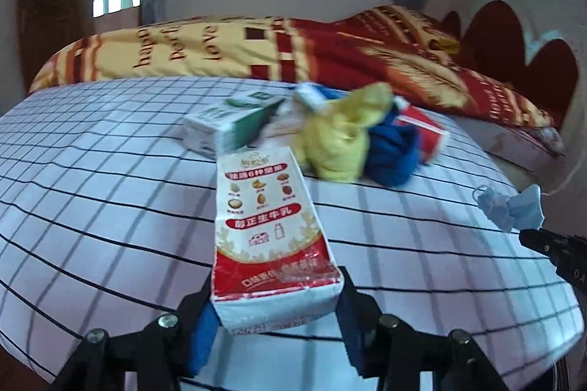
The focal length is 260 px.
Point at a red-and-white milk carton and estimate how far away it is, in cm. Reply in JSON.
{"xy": [270, 231], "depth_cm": 11.0}
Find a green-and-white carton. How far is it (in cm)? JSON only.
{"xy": [226, 123], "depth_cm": 23.0}
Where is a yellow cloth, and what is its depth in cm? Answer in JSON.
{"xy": [339, 140], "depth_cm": 20.0}
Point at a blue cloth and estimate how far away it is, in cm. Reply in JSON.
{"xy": [393, 152], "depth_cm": 21.5}
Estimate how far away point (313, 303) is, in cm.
9.6
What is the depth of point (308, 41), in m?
0.459
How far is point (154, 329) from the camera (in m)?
0.069
